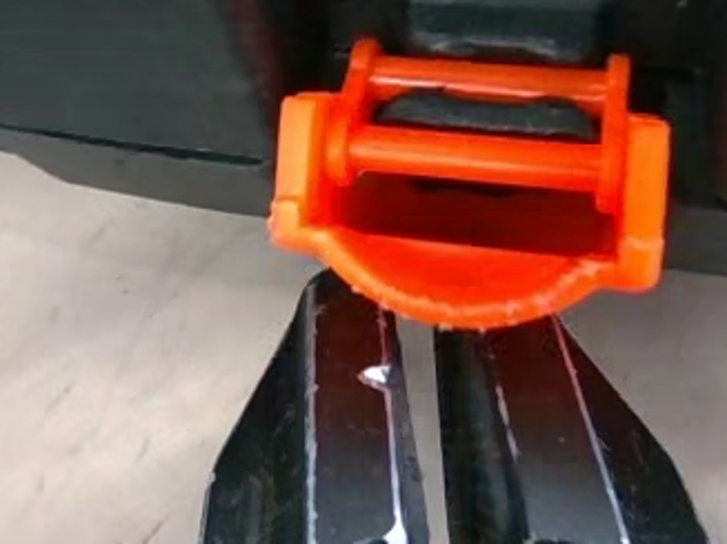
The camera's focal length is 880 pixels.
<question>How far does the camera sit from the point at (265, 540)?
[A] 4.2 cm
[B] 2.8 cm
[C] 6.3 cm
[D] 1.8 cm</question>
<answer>C</answer>
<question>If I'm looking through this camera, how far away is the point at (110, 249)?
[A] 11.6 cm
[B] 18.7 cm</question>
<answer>A</answer>
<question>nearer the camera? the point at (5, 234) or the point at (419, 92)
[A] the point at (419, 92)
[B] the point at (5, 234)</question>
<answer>A</answer>
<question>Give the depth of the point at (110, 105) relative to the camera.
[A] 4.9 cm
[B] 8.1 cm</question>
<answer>B</answer>
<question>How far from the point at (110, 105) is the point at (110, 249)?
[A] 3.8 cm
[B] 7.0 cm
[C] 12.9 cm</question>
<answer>A</answer>
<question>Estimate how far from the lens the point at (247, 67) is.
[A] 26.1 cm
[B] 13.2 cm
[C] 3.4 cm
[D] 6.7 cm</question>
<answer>D</answer>
